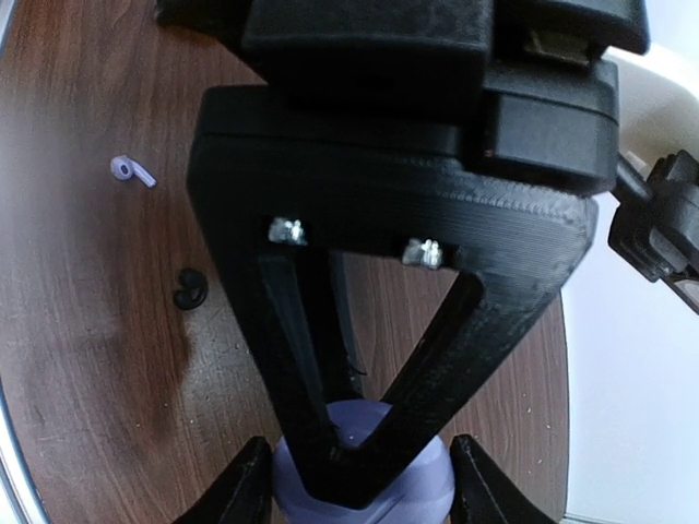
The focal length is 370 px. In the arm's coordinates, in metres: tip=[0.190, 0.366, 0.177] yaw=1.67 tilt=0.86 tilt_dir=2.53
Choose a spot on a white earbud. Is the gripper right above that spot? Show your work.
White earbud: at (125, 168)
Where the gripper would land: (360, 457)
Gap right in the picture ≈ -0.068 m
Gap up in the picture ≈ 0.132 m
Picture right, in the arm's axes = (cos(yaw), sin(yaw)) = (cos(1.67), sin(1.67)) = (-0.099, 0.995)
Picture up, in the arm's axes = (-sin(yaw), cos(yaw)) = (-0.995, -0.099)
Move = gap right × picture right + gap up × picture up = -0.068 × (-0.099, 0.995) + 0.132 × (-0.995, -0.099) = (-0.125, -0.081) m
Target = tip + move = (0.190, 0.366) + (-0.125, -0.081) = (0.065, 0.285) m
Distance to move = √((-0.125)² + (-0.081)²) = 0.149 m
Lined up (within 0.02 m)? 0.149 ≥ 0.02, so no
